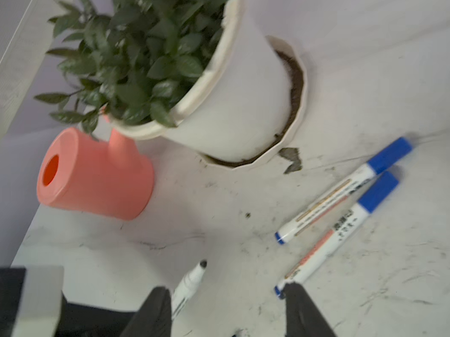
### L/R offset to the white pen at (400, 148) from the tips in m?
Right: 0.147 m

### How far left or right of the fingertips is the pink watering can in m?
Left: 0.151 m

### Along the tool's pointing axis, how far past the tip is the pink watering can in m?
0.232 m

